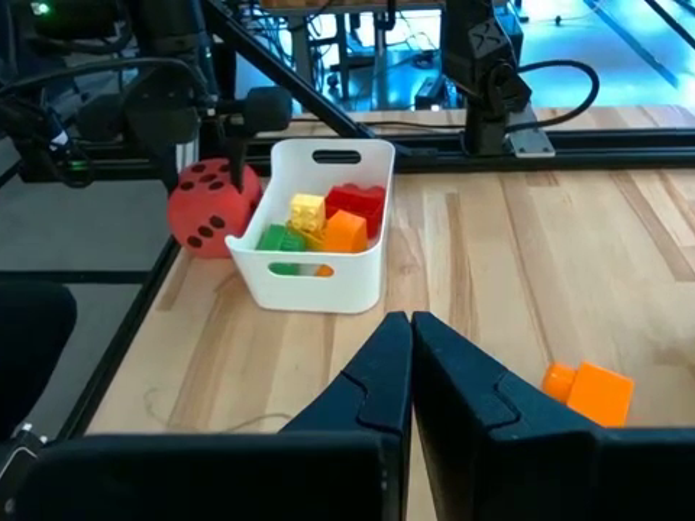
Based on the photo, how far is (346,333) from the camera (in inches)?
16.79

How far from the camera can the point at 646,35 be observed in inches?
127.61

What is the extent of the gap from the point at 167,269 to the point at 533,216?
0.410 meters

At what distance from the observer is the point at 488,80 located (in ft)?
1.685

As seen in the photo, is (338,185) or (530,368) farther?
(338,185)

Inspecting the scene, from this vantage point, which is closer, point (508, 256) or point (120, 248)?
point (508, 256)

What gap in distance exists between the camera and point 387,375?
0.074 meters

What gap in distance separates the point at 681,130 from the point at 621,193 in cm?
16.7

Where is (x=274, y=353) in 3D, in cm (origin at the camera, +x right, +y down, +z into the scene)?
(-6.3, 8.2, 41.7)

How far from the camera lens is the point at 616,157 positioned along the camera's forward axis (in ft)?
1.890

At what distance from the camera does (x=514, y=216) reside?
1.742 feet

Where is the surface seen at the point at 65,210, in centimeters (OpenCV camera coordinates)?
(-126.3, -22.5, 216.8)

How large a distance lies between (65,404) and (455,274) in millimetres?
371

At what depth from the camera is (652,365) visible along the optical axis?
0.372 metres

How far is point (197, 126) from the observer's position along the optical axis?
37.8cm

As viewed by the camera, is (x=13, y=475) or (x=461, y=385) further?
(x=13, y=475)

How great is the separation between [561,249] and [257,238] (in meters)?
0.314
